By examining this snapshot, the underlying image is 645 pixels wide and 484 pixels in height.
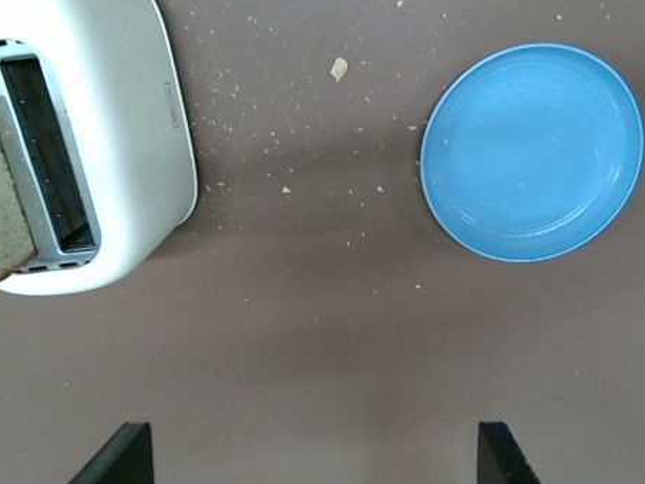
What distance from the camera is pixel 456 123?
1.593 ft

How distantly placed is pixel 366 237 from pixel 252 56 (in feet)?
0.649

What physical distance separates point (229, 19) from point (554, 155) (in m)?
0.314

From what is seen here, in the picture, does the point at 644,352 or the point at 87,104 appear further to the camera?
the point at 644,352

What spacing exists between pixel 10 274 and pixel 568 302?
1.616ft

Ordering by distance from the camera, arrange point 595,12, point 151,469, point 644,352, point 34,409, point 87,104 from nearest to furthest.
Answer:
point 151,469
point 87,104
point 595,12
point 644,352
point 34,409

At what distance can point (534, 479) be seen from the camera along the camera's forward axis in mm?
118

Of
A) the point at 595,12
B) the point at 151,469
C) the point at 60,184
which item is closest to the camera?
the point at 151,469

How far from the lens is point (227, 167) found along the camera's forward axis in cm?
52.0

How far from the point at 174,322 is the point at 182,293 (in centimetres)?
3.5

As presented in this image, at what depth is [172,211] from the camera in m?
0.459

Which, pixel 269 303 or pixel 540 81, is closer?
pixel 540 81

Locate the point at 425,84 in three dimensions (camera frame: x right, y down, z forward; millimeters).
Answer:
(91, -140, 482)

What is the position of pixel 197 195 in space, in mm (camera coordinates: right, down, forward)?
(-119, -44, 531)

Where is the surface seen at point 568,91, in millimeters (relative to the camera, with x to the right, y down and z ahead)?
(217, -133, 470)

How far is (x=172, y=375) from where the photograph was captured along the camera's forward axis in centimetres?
61.1

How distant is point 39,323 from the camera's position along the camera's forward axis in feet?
1.952

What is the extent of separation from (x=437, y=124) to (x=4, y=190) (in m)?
0.336

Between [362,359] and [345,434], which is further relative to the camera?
[345,434]

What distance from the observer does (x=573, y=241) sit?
0.509 metres

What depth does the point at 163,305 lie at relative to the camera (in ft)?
1.901

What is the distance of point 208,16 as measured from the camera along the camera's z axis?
1.545ft

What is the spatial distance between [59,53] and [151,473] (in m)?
0.275
